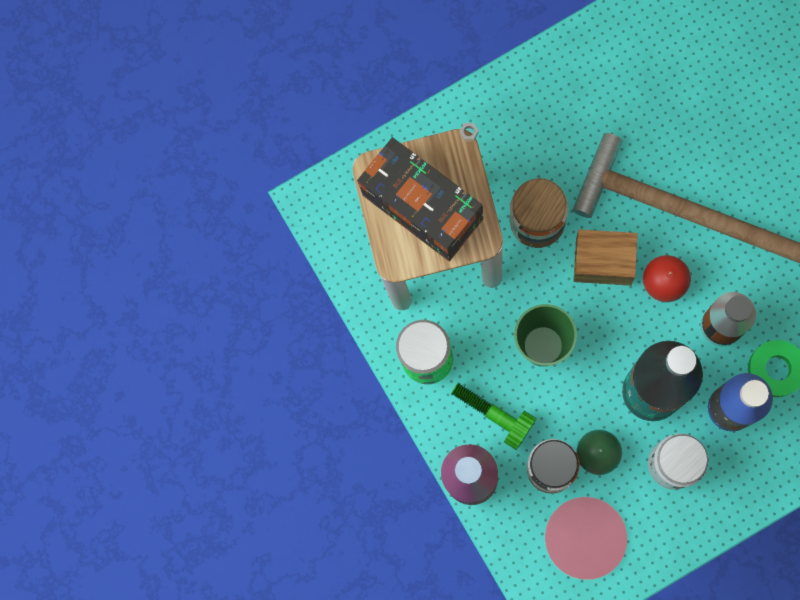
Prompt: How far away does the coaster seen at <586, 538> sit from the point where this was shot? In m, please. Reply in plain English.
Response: 1.79 metres, roughly.

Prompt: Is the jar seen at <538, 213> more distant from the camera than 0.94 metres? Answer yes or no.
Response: Yes.

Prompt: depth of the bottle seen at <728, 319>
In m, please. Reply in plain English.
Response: Approximately 1.71 metres.

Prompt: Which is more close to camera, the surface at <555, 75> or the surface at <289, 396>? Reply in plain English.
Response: The surface at <555, 75> is nearer the lens.

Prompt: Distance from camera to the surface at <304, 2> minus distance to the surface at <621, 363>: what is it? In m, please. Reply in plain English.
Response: About 0.92 metres.

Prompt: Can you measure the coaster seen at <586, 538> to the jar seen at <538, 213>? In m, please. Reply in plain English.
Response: Roughly 0.41 metres.

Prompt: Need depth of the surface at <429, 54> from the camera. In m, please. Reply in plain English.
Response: Around 2.71 metres.

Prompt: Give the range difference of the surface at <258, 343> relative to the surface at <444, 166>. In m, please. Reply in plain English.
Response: Looks like 0.96 metres.

